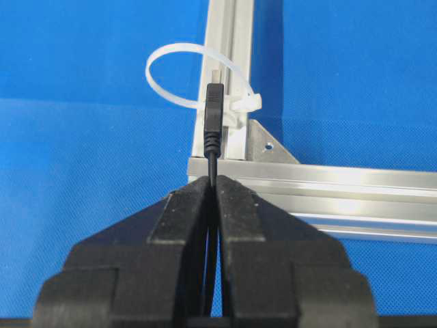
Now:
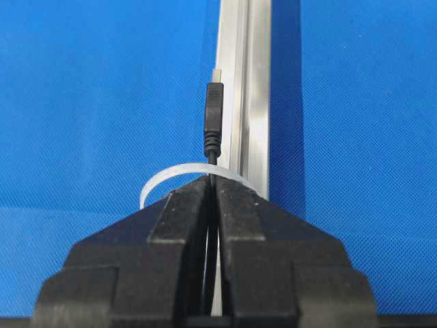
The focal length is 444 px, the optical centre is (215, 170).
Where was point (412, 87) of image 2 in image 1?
[373, 18]
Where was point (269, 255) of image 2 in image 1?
on the gripper
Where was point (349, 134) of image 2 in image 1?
[320, 52]
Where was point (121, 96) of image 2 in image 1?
[134, 25]
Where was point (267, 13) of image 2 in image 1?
out of view
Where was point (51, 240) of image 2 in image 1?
[77, 125]
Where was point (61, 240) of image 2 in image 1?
[85, 125]
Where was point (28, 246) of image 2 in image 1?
[59, 129]
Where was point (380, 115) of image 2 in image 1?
[346, 38]
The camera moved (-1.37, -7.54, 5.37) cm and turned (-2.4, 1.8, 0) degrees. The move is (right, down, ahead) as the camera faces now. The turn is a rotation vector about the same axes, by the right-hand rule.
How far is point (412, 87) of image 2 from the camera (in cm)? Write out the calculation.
Match in image 1: (373, 18)
Lens distortion: small
Without the rotation = (373, 18) rotated by (2.4, -1.8, 0) degrees = (360, -1)
Parallax in y = -1 − 87 = -88 px
Pixels from centre = -1 − 170 = -171 px
Depth = (focal length × move down − pixels from centre × move ahead) / parallax = (444 × (-7.54) − (-171) × 5.37) / (-88) = (-3347.76 − (-918.27)) / (-88) = -2429.49 / (-88) = 27.6 cm
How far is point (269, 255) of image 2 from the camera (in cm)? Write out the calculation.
Match in image 1: it moves with the camera, so can't triangulate
Estimated depth ≈ 7.9 cm
